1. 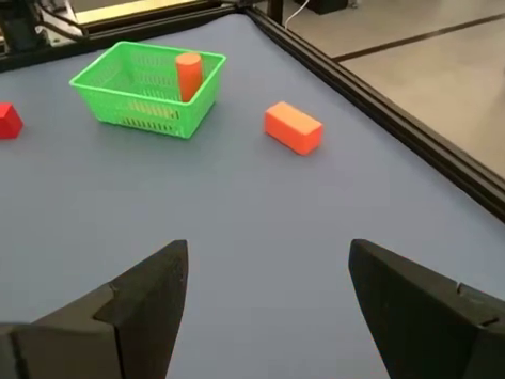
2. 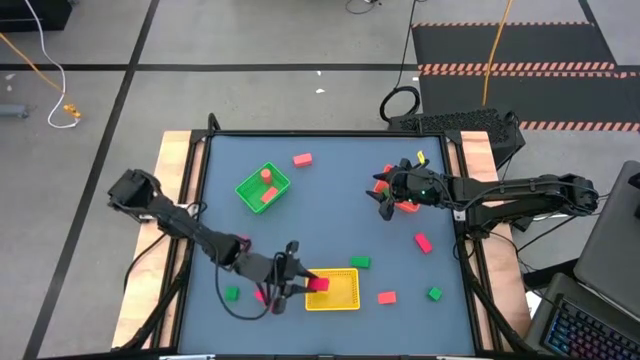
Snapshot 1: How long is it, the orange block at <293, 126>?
6.8 cm
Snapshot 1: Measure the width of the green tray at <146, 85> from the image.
15.9 cm
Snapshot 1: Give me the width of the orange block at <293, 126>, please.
4.1 cm
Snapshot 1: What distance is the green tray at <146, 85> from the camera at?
46.5 cm
